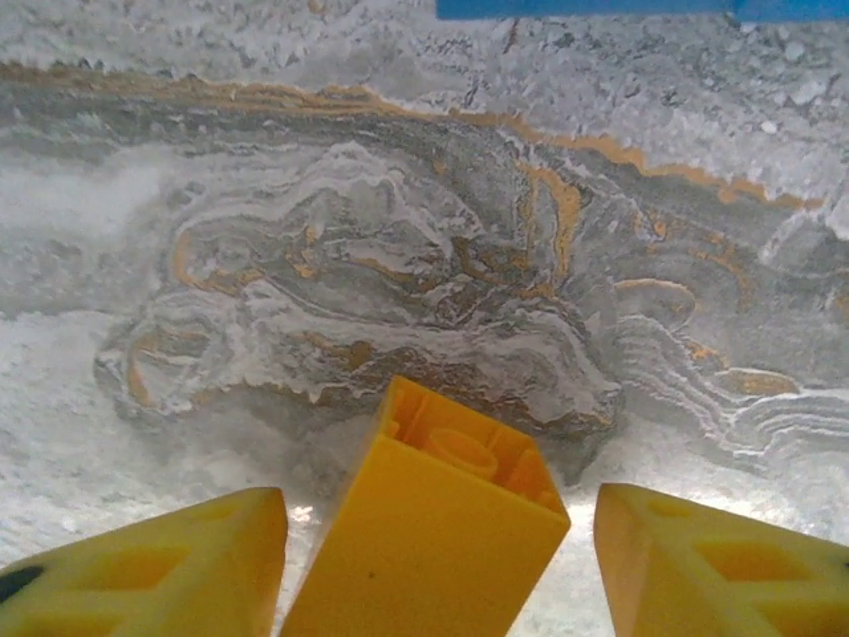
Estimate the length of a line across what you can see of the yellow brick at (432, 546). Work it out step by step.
Physical size: about 3.1 cm
Edge pixels: (342, 507), (532, 591)
Size in the image = sqrt((532 - 342)^2 + (591 - 507)^2) = 208 px
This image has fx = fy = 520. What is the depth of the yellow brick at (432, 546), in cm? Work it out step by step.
Depth = focal length * physical size / size in the image = 520 * 3.1 / 208 = 7.8 cm
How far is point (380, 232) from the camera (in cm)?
10.0
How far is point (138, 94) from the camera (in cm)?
9.6
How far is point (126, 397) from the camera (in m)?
0.11
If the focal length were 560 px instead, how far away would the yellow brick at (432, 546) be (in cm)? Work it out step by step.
Depth = focal length * physical size / size in the image = 560 * 3.1 / 208 = 8.3 cm
